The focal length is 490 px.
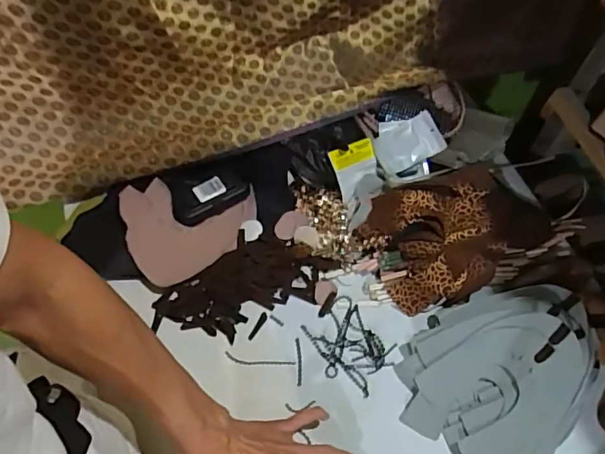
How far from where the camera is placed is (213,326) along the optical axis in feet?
2.152

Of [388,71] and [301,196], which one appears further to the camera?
[388,71]

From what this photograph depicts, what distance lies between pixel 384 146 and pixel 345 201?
0.124m

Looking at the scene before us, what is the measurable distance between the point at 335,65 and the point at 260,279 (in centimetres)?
36.9

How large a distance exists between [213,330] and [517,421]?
391mm

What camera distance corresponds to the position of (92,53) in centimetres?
67.1

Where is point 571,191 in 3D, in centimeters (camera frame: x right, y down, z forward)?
(47.1, -6.3, 83.5)

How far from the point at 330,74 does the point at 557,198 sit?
0.446m

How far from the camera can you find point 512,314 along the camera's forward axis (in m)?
0.615

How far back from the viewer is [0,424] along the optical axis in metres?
0.295

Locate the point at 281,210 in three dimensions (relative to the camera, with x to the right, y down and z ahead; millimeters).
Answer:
(-31, -25, 745)

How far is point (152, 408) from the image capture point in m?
0.449

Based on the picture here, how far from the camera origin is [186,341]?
649 mm

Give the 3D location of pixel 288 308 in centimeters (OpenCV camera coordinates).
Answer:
(-1.8, 11.2, 67.7)

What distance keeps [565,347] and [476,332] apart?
0.339ft

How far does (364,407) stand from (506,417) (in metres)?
0.169

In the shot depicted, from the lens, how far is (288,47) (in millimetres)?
789

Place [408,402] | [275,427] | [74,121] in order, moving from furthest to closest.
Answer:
[74,121]
[408,402]
[275,427]

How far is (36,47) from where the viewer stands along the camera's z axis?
64.9 cm

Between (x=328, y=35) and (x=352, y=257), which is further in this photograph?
(x=328, y=35)

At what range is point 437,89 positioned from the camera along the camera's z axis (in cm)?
81.4

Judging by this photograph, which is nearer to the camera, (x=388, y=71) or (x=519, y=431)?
(x=519, y=431)

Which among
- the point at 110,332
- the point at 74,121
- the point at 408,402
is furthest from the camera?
the point at 74,121
